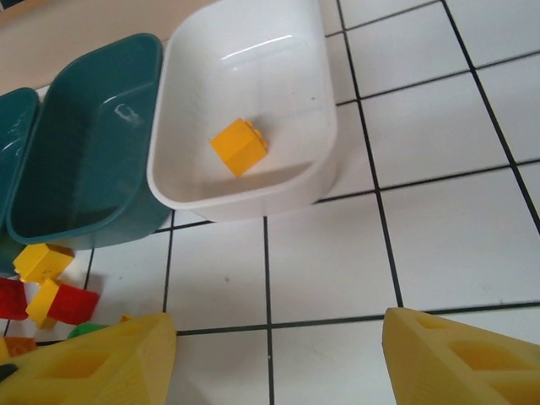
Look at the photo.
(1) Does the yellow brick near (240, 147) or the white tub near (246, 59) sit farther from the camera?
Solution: The white tub
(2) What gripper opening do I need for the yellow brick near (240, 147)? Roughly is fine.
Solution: Approximately 4 cm
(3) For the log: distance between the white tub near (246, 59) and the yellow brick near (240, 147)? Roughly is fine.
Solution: Approximately 15 cm
